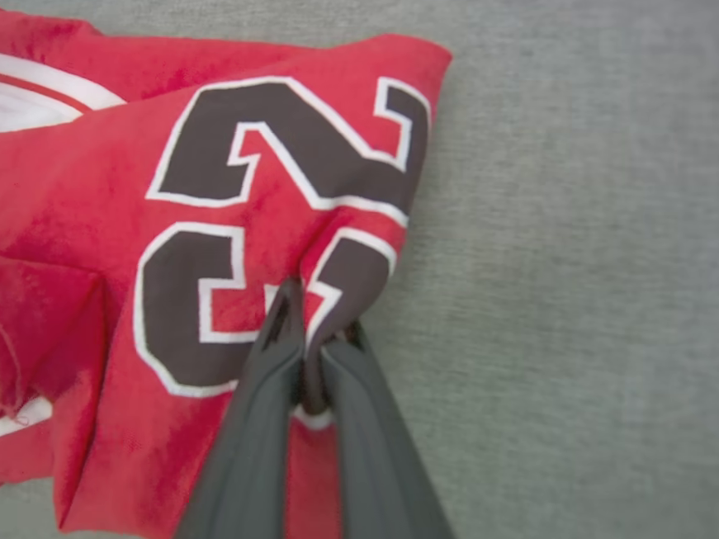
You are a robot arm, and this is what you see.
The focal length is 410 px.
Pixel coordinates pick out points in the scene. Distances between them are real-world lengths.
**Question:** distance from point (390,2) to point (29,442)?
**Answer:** approximately 22 centimeters

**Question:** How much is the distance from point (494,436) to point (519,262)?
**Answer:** approximately 5 centimeters

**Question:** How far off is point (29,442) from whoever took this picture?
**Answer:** approximately 14 centimeters

